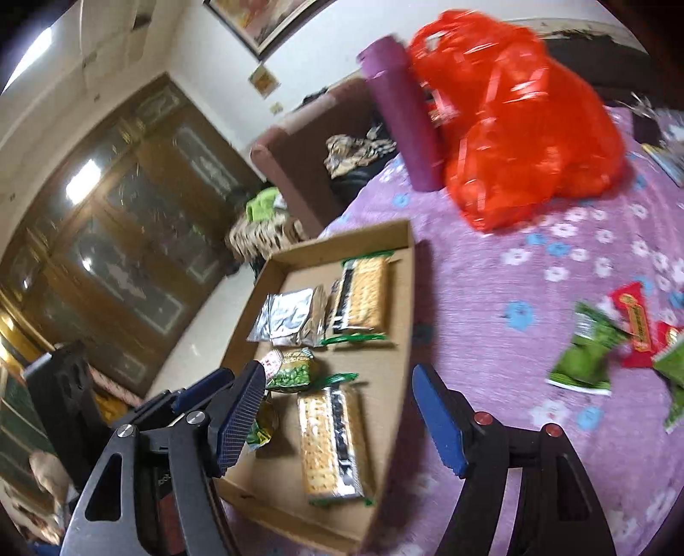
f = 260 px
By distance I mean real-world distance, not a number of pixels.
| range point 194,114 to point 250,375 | 3585 mm. |
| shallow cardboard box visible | 1. |
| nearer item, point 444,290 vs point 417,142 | Point 444,290. |
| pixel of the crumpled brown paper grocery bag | Not found. |
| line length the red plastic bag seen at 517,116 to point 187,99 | 3653 mm. |
